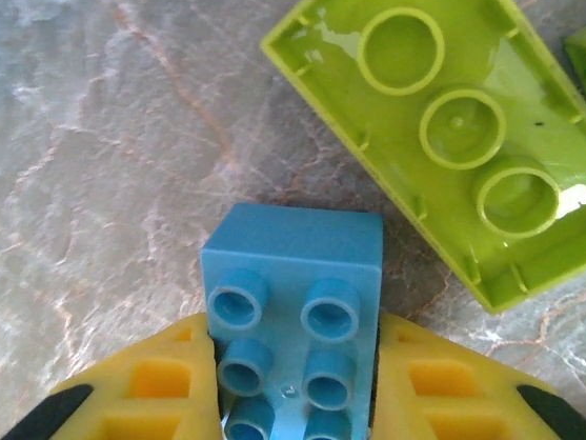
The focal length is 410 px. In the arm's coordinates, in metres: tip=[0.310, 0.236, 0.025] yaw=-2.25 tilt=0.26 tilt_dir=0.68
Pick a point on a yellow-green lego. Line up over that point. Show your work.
Yellow-green lego: pixel (410, 51)
Spot straight below the gripper: (303, 338)
Offset right in the image: about 0.017 m
Offset up in the image: about 0.063 m
Image right, in the arm's axes = (cos(yaw), sin(yaw)) = (cos(-2.25), sin(-2.25)) = (-0.628, -0.778)
Image up, in the arm's axes = (-sin(yaw), cos(yaw)) = (0.778, -0.628)
Move = offset right * image right + offset up * image up = 0.017 * (-0.628, -0.778) + 0.063 * (0.778, -0.628) = (0.038, -0.053) m
Goal = tip + move = (0.310, 0.236) + (0.038, -0.053) = (0.348, 0.183) m
Length of the move = sqrt(0.038^2 + (-0.053)^2) = 0.065 m
Already lined up (within 0.02 m)? 0.065 >= 0.02, so no
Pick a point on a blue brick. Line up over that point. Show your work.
Blue brick: pixel (294, 274)
Spot straight below the gripper: (303, 338)
Offset right in the image: about 0.001 m
Offset up in the image: about 0.027 m
Image right, in the arm's axes = (cos(yaw), sin(yaw)) = (cos(-2.25), sin(-2.25)) = (-0.628, -0.778)
Image up, in the arm's axes = (-sin(yaw), cos(yaw)) = (0.778, -0.628)
Move = offset right * image right + offset up * image up = 0.001 * (-0.628, -0.778) + 0.027 * (0.778, -0.628) = (0.020, -0.018) m
Goal = tip + move = (0.310, 0.236) + (0.020, -0.018) = (0.330, 0.218) m
Length of the move = sqrt(0.020^2 + (-0.018)^2) = 0.027 m
Already lined up (within 0.02 m)? 0.027 >= 0.02, so no
